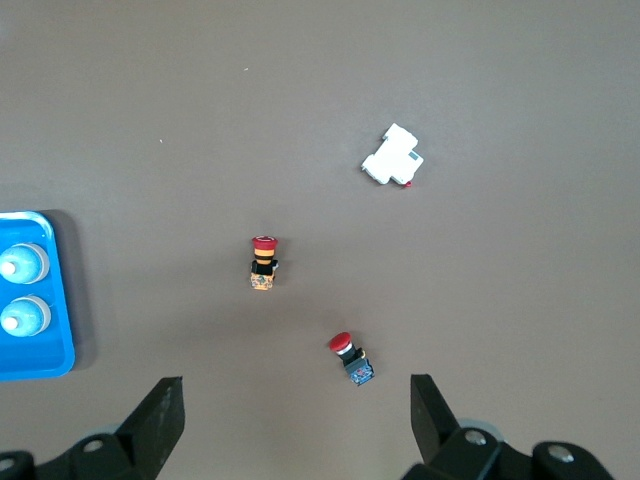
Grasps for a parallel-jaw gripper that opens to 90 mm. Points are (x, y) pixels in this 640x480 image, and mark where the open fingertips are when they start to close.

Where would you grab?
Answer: [[372, 144], [416, 178]]

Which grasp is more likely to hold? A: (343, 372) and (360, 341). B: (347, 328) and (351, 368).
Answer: A

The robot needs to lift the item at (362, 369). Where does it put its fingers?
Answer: [[337, 364], [368, 345]]

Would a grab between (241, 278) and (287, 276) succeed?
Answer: Yes

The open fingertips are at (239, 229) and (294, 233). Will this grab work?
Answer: No

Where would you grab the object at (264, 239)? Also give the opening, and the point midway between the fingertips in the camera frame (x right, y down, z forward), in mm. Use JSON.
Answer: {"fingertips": [[247, 260], [285, 261]], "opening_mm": 59, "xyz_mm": [-86, 31, 597]}

